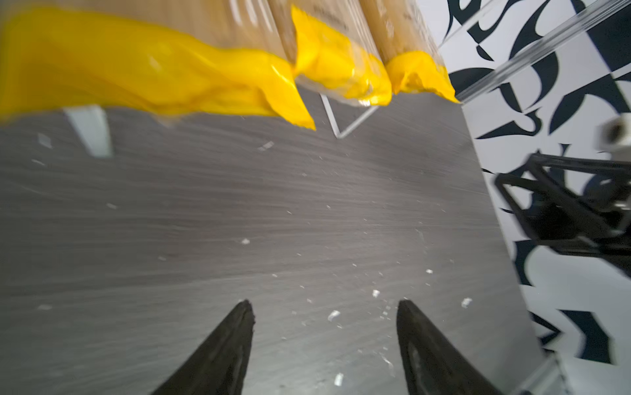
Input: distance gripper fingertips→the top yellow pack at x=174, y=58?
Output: That's about 0.10 metres.
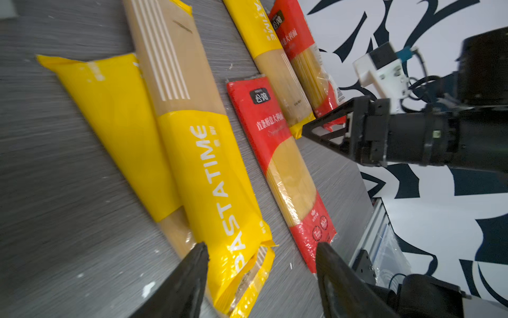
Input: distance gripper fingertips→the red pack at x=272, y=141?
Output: That's about 0.19 metres.
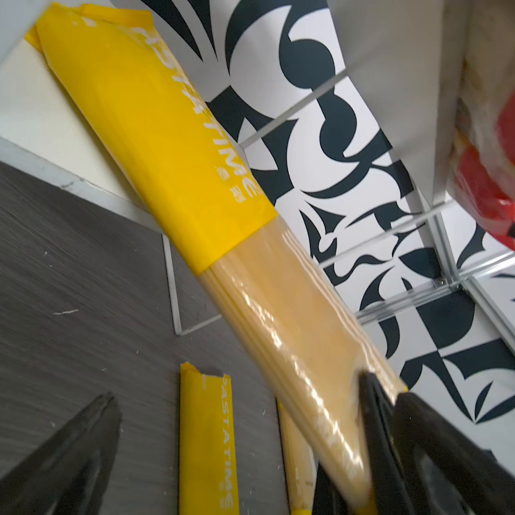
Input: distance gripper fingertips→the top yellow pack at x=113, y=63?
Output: That's about 0.16 metres.
